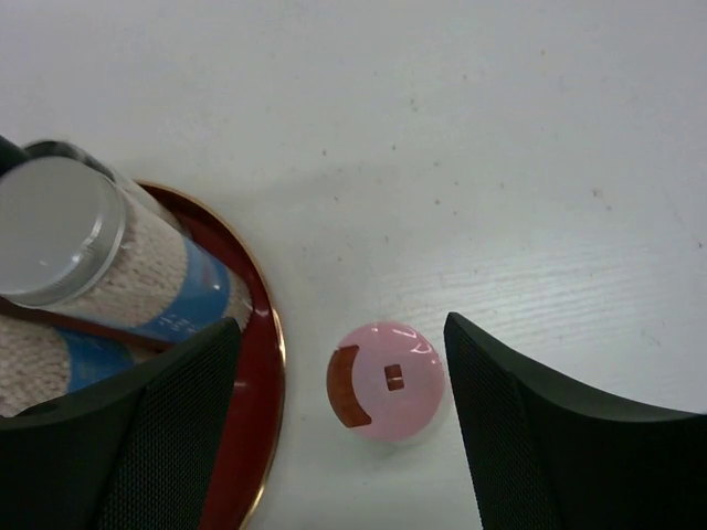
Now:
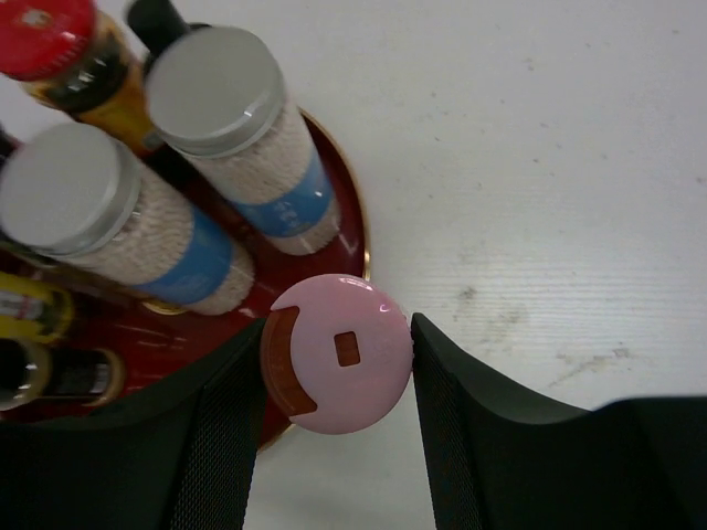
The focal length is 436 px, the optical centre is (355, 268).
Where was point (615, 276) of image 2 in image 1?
[536, 306]
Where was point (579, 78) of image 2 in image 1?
[462, 112]
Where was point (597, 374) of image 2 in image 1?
hidden
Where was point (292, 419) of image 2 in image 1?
moved
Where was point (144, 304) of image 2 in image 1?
hidden
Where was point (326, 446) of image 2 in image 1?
out of view
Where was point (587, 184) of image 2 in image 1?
[490, 217]
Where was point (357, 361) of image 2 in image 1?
moved
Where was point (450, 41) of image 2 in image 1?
[331, 96]
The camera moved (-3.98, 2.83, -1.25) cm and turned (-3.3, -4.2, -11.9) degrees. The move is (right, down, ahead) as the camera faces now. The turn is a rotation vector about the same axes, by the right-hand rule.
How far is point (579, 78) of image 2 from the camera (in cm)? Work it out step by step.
In image 1: (462, 112)
Lens distortion: small
Without the rotation = (462, 112) rotated by (3.3, 4.2, 11.9) degrees = (533, 109)
Shift in x = 533 - 579 = -46 px
Pixels from centre = 533 - 355 = 178 px
Depth = (focal length · move right - pixels from centre · move ahead) / shift = (436 · (-3.98) - 178 · (-1.25)) / (-46) = (-1735.28 - (-222.5)) / (-46) = -1512.78 / (-46) = 32.9 cm
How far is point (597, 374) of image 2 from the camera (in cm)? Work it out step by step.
In image 1: hidden, so can't triangulate
Depth by eye ≈ 26.3 cm
